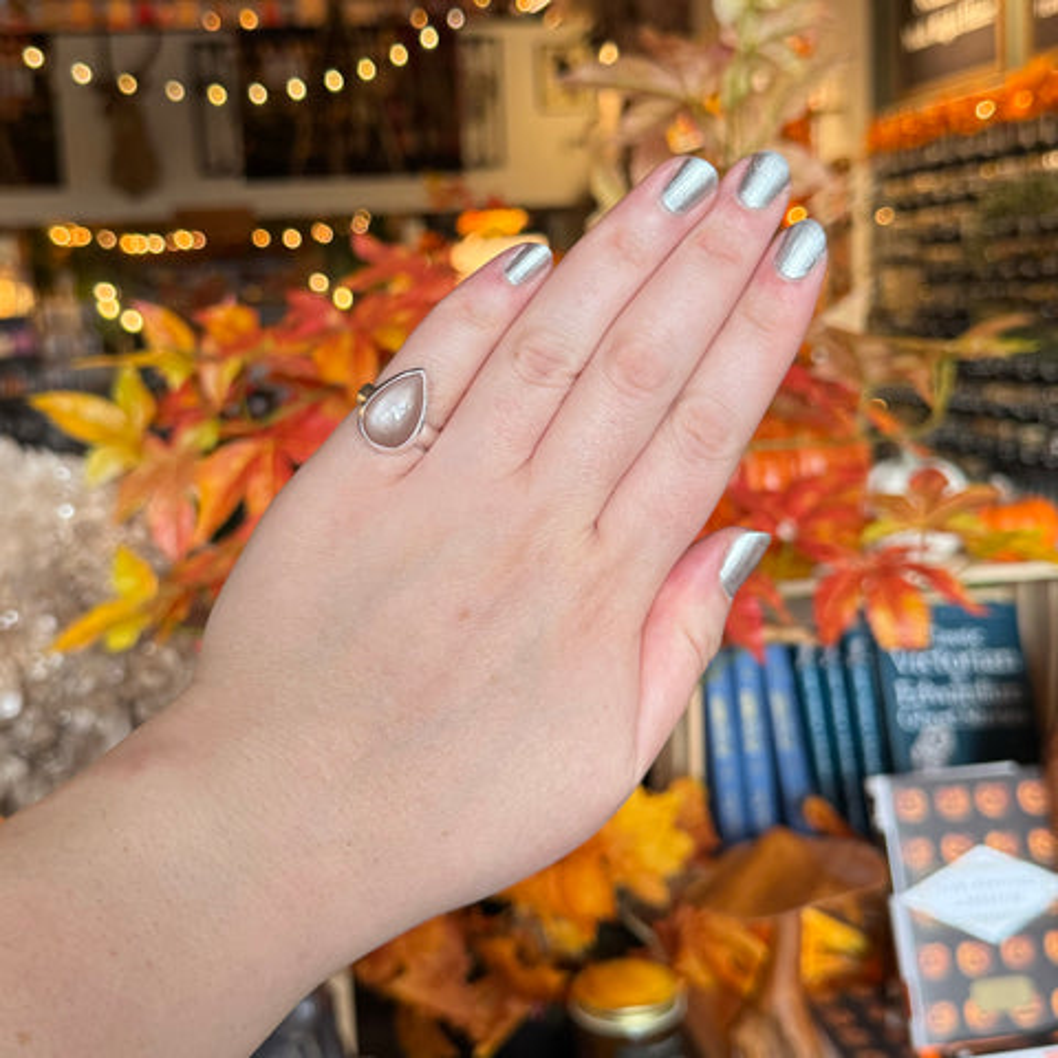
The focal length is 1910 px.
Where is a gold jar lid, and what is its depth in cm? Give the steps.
Position in the image: (627, 997)
Edges: (569, 997), (686, 999)
Size in pixels = sqrt((686 - 569)^2 + (999 - 997)^2) = 117 px
True size ≈ 7.7 cm
Depth = focal length * true size / size in pixels = 1910 * 7.7 / 117 = 125.7 cm
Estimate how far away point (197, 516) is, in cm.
114.9
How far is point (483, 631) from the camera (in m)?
0.85
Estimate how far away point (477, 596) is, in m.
0.86
